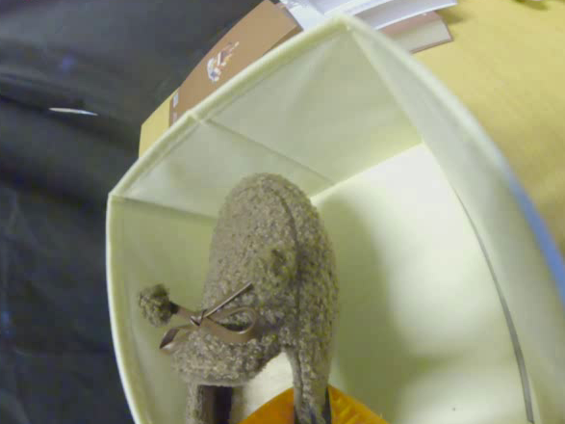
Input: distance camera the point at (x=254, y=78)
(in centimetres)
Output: About 14.9 cm.
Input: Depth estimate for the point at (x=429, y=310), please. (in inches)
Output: About 7.9 in.
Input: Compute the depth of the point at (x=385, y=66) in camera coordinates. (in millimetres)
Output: About 139 mm.
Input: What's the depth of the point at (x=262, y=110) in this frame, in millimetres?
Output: About 176 mm.
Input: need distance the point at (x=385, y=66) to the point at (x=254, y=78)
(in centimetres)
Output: About 6.5 cm.
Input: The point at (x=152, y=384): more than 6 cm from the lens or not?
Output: Yep.
